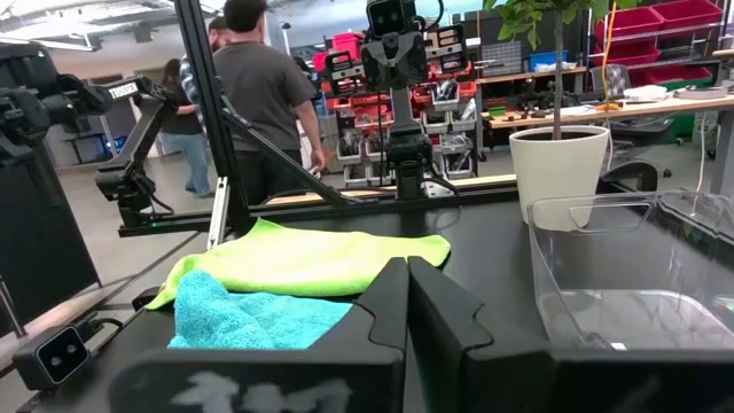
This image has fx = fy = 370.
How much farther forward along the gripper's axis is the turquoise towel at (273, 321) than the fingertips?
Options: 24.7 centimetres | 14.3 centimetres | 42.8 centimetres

24.7 centimetres

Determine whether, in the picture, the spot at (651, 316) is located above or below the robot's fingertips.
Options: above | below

below

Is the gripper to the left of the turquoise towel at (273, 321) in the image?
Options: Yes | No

No

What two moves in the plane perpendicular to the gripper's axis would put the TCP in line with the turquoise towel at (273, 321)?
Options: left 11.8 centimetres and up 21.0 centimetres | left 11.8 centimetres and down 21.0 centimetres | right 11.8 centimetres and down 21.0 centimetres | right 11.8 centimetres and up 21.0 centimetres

left 11.8 centimetres and down 21.0 centimetres

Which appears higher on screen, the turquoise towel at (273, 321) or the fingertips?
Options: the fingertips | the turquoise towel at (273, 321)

the fingertips

